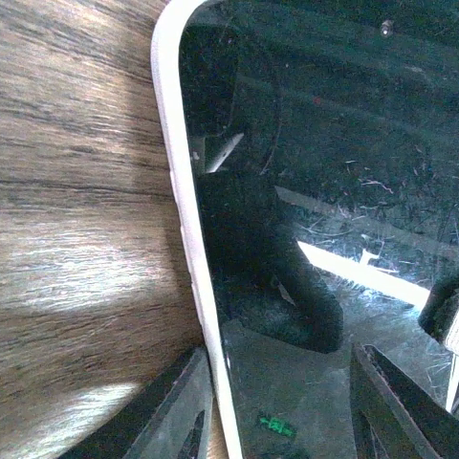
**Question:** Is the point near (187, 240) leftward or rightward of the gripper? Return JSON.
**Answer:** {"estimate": "left"}

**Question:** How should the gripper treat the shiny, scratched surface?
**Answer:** Gently, to avoid scratching it more.

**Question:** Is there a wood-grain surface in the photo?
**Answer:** Yes, on the left side.

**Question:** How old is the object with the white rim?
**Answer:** The photo doesn't show how old it is, so I can't tell.

